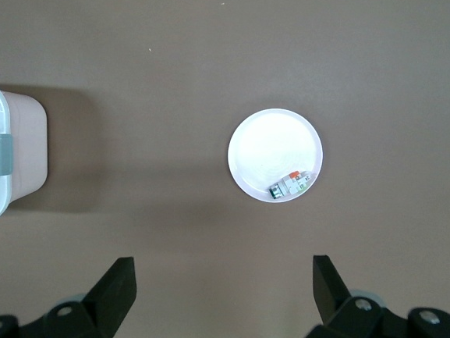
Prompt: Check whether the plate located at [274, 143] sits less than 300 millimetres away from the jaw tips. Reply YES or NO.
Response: NO

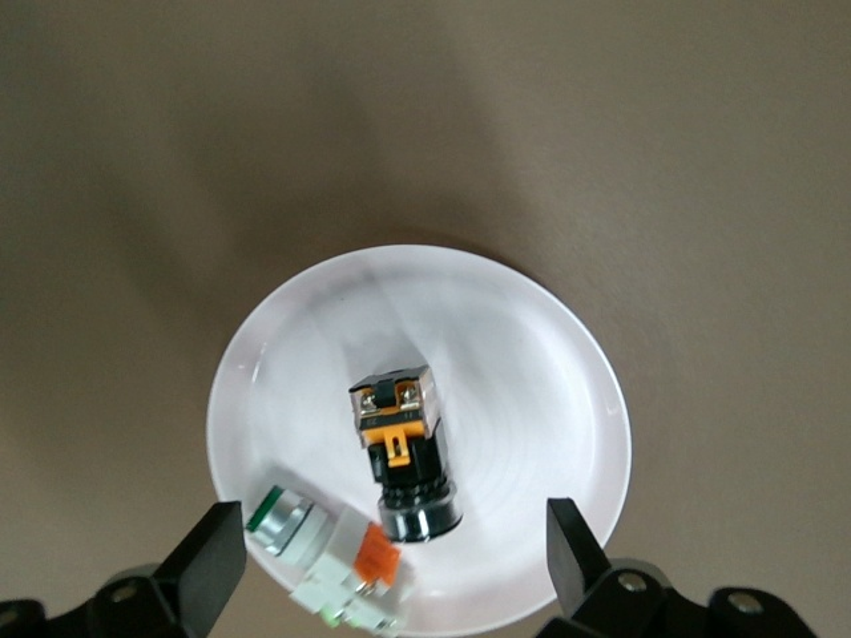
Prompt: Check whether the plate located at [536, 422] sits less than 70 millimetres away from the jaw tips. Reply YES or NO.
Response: NO

